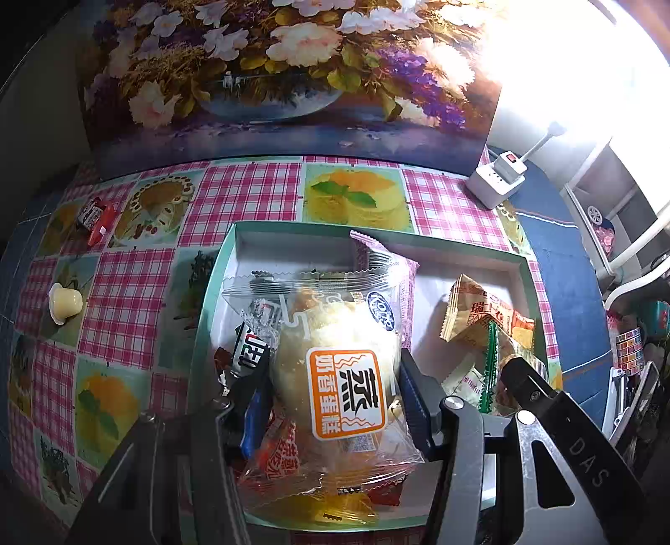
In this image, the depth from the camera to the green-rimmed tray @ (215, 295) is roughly eighteen centimetres.
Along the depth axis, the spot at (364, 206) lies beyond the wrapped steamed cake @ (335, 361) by seventeen centimetres.
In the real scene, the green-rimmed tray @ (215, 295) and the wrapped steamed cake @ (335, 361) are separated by fourteen centimetres, point to point.
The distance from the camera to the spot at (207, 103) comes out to twenty-two centimetres.
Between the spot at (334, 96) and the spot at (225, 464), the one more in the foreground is the spot at (225, 464).
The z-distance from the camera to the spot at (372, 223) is twenty-five centimetres.
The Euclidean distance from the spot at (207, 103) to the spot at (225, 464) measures thirty-four centimetres.
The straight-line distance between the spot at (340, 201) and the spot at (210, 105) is twenty centimetres.
